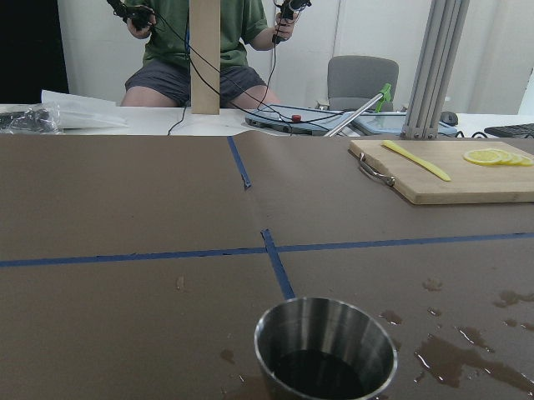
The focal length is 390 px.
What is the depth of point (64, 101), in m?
1.029
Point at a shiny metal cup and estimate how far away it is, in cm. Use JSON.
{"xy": [309, 331], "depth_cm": 17.9}
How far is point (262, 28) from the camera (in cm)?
167.9
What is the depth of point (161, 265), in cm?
36.0
